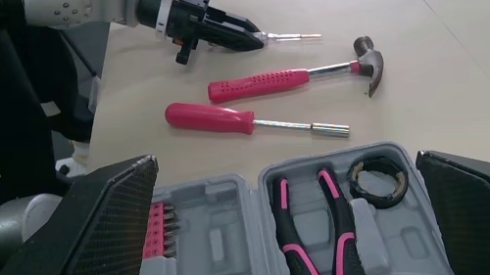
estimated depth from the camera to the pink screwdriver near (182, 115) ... 0.38 m.
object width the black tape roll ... 0.04 m.
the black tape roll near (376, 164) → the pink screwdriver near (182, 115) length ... 0.19 m.
